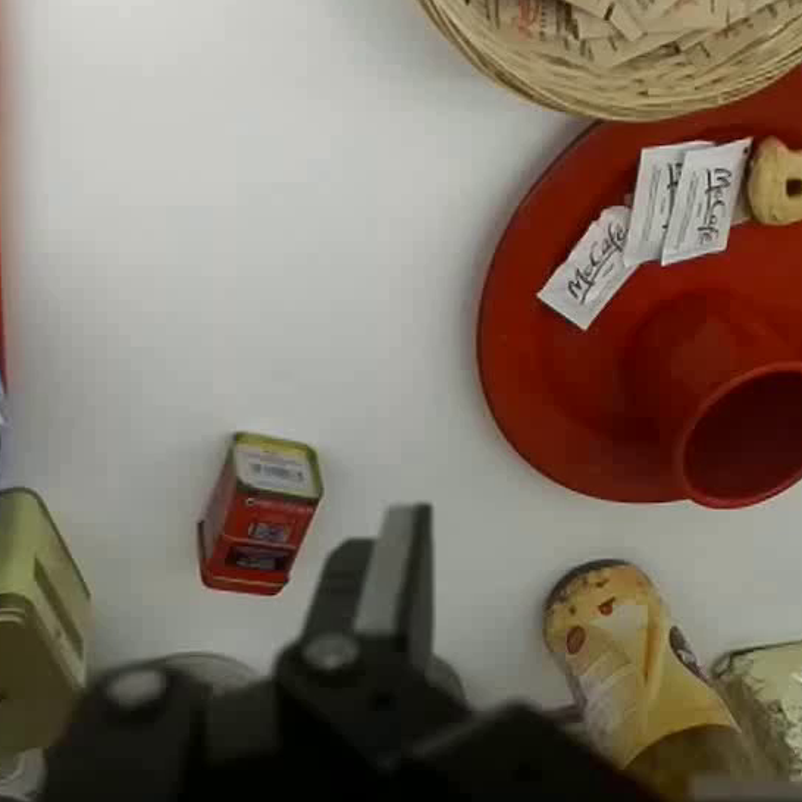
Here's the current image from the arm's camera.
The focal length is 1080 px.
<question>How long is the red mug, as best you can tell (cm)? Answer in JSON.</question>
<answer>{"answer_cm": 11.8}</answer>
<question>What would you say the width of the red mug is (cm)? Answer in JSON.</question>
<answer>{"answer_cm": 8.0}</answer>
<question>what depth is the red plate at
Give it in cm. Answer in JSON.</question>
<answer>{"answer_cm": 55.5}</answer>
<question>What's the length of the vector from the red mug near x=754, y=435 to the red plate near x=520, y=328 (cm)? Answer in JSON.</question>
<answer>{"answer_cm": 14.1}</answer>
